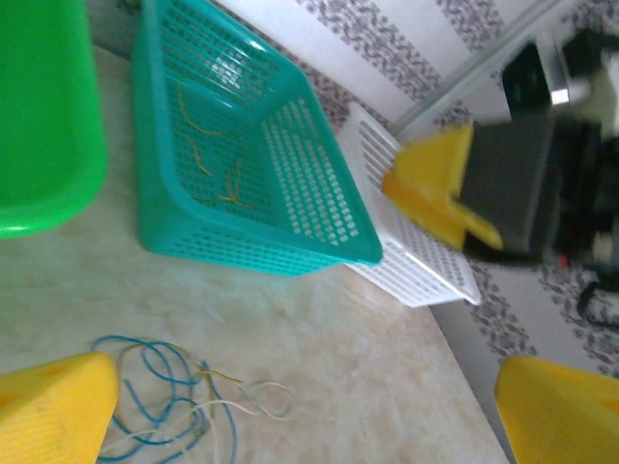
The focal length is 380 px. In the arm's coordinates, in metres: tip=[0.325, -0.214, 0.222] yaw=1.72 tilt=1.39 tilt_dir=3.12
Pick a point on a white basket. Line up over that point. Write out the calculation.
White basket: at (424, 273)
Where the gripper would land: below the image
Offset right in the image: about 0.309 m
Offset up in the image: about 0.306 m
Image right, in the arm's axes = (cos(yaw), sin(yaw)) = (cos(1.72), sin(1.72)) = (-0.149, 0.989)
Image up, in the arm's axes = (-sin(yaw), cos(yaw)) = (-0.989, -0.149)
Move = offset right * image right + offset up * image up = 0.309 * (-0.149, 0.989) + 0.306 * (-0.989, -0.149) = (-0.349, 0.260) m
Goal = tip + move = (0.325, -0.214) + (-0.349, 0.260) = (-0.024, 0.046) m
Distance to move = sqrt((-0.349)^2 + 0.260^2) = 0.435 m
Lined up to begin with (within 0.02 m)? 0.435 >= 0.02, so no
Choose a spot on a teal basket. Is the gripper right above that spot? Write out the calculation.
Teal basket: at (246, 181)
Where the gripper would land: below the image
Offset right in the image: about 0.068 m
Offset up in the image: about 0.372 m
Image right, in the arm's axes = (cos(yaw), sin(yaw)) = (cos(1.72), sin(1.72)) = (-0.149, 0.989)
Image up, in the arm's axes = (-sin(yaw), cos(yaw)) = (-0.989, -0.149)
Move = offset right * image right + offset up * image up = 0.068 * (-0.149, 0.989) + 0.372 * (-0.989, -0.149) = (-0.378, 0.012) m
Goal = tip + move = (0.325, -0.214) + (-0.378, 0.012) = (-0.053, -0.202) m
Distance to move = sqrt((-0.378)^2 + 0.012^2) = 0.378 m
Lined up (within 0.02 m)? 0.378 >= 0.02, so no
